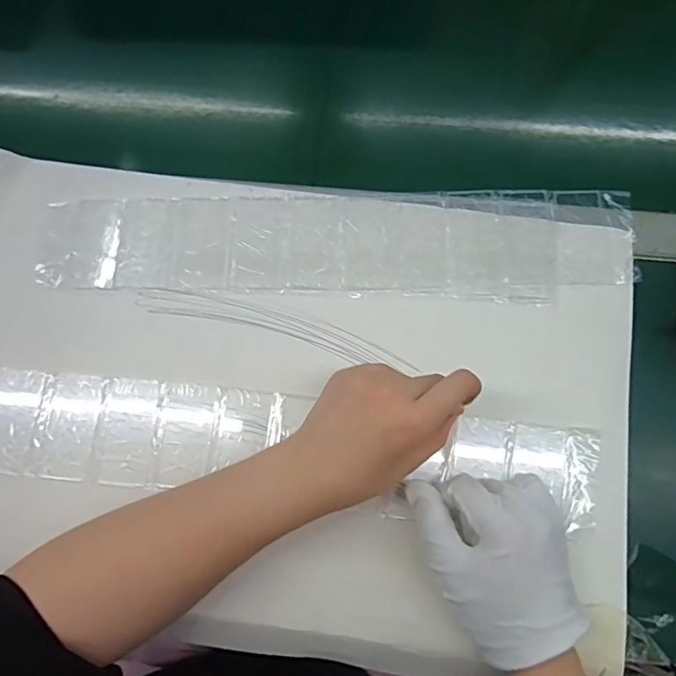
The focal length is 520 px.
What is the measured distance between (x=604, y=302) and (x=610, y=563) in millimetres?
196

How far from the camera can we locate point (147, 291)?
424 mm

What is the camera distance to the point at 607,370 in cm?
40.6

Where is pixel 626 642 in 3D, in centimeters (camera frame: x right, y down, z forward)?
(20.0, 21.1, 36.1)

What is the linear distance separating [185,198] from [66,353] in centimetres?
16.0

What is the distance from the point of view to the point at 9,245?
43.0 cm

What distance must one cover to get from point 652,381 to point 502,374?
0.12 m

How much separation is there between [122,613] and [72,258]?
0.903 feet

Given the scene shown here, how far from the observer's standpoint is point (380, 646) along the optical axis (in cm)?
37.2

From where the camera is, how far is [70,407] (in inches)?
16.00

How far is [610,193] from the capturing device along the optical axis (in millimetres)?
445

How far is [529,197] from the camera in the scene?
438 mm

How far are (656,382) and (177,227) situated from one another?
0.41 meters

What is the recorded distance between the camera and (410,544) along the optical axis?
371mm

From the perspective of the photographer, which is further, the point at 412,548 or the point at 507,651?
the point at 412,548

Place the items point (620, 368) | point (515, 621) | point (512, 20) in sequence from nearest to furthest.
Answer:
point (515, 621) < point (620, 368) < point (512, 20)

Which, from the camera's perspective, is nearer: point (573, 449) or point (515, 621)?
point (515, 621)

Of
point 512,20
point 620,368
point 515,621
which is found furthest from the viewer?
point 512,20

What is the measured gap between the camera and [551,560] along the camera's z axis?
32.9 centimetres

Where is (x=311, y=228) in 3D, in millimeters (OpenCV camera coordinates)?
(-22, -92, 437)

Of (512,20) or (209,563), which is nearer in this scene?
(209,563)

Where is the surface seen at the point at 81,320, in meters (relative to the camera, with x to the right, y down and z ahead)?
(-0.206, -0.014, 0.418)

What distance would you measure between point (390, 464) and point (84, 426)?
0.792 ft
